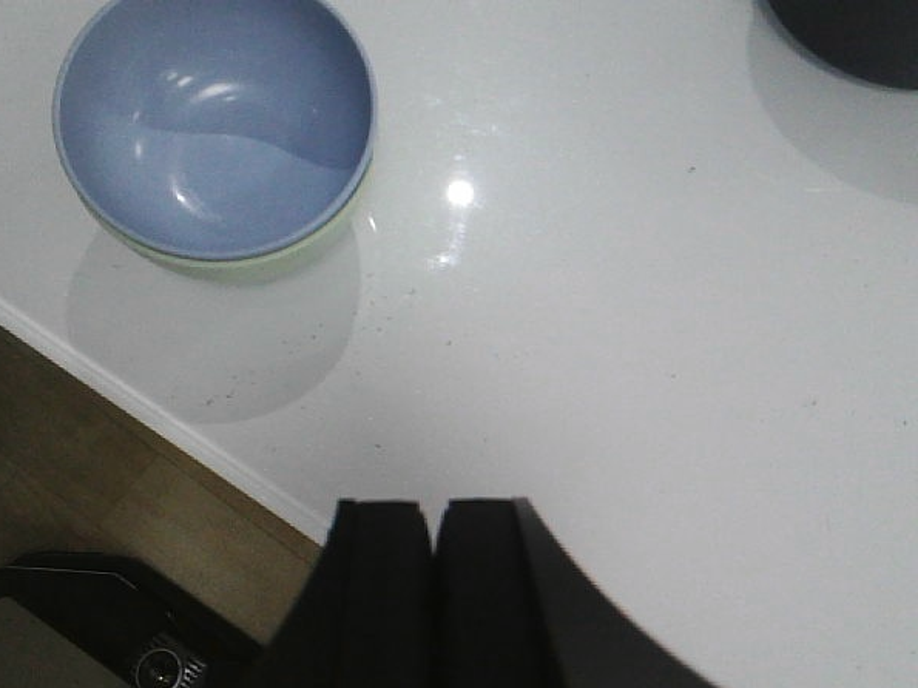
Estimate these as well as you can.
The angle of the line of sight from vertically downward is 22°.
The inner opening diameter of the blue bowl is 12.7 cm.
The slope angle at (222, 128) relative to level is 20°.
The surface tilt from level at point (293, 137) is 28°.
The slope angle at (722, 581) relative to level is 0°.
